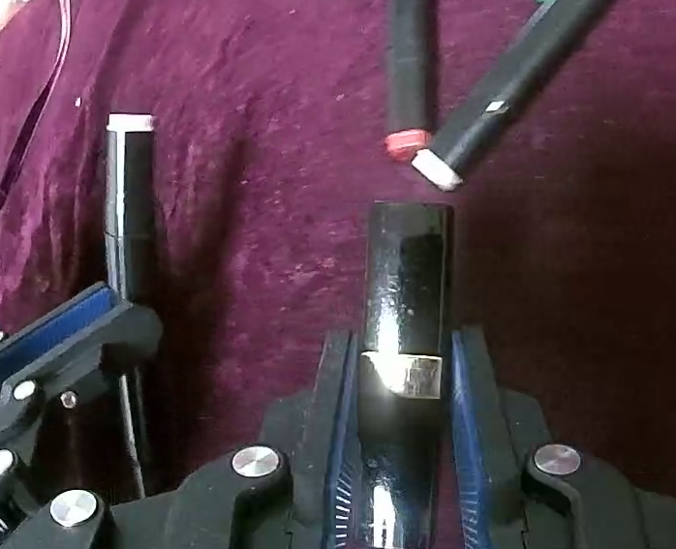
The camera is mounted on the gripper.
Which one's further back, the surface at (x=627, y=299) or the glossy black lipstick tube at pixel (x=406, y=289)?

The surface at (x=627, y=299), by depth.

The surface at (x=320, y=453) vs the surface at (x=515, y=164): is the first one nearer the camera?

Yes.

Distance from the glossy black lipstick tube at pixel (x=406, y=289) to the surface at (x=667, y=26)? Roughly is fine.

Around 0.12 meters.

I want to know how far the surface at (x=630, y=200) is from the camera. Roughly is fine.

It's 0.15 meters away.

